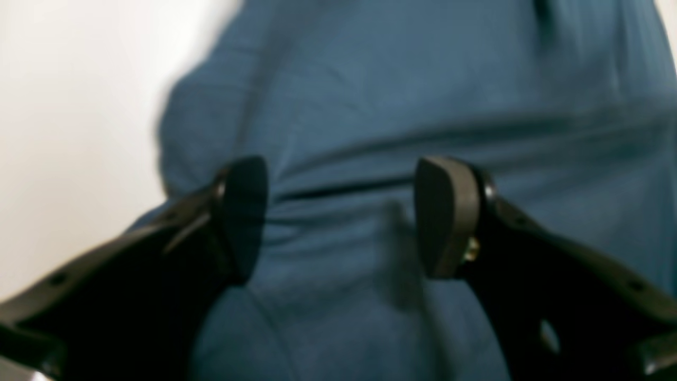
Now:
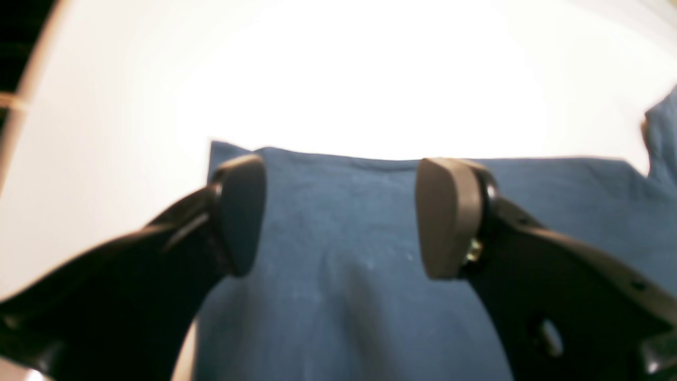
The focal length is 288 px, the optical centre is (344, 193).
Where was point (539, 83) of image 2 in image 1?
out of view
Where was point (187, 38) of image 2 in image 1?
out of view
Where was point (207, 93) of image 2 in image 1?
out of view
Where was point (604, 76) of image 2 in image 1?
out of view
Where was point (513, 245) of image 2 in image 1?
on the gripper
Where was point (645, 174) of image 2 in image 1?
out of view
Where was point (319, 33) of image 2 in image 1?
out of view
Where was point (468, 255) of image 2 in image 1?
on the gripper
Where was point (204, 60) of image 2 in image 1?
out of view
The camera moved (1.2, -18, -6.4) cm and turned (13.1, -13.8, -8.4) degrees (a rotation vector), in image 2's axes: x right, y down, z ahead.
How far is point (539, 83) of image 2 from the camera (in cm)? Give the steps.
Same point in image 1: out of view, so can't triangulate
Estimated depth ≈ 27.1 cm
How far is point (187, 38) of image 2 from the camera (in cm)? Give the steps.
Same point in image 1: out of view, so can't triangulate
Estimated depth ≈ 22.9 cm
